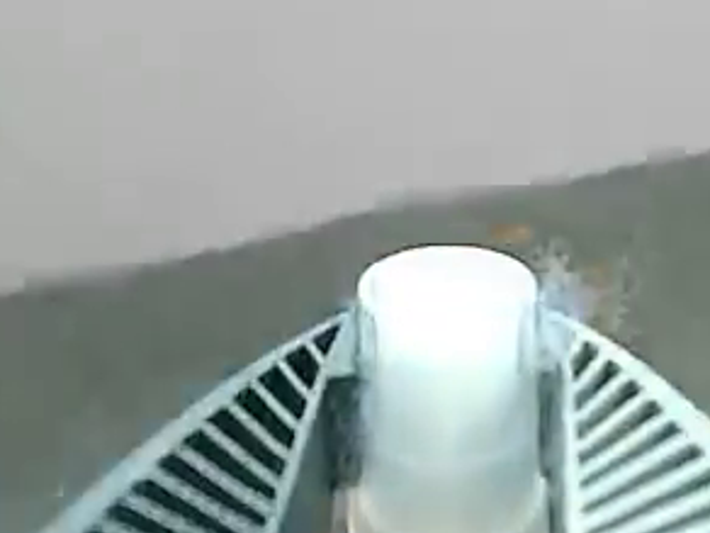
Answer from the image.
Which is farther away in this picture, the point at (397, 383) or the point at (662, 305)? the point at (662, 305)
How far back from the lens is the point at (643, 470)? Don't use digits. one hundred three millimetres
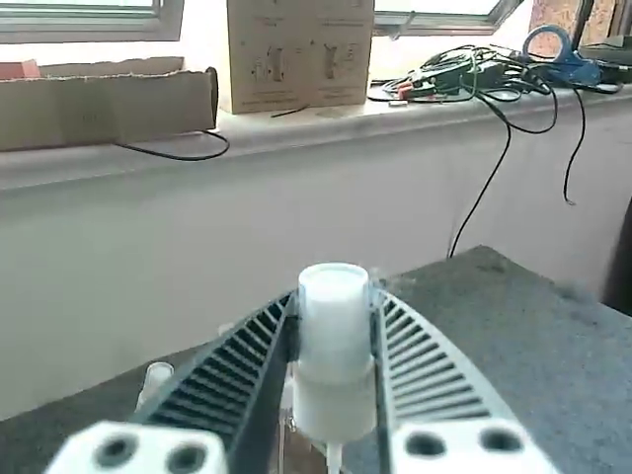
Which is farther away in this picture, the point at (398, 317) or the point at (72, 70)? the point at (72, 70)
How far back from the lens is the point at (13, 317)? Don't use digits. four hundred eighteen millimetres
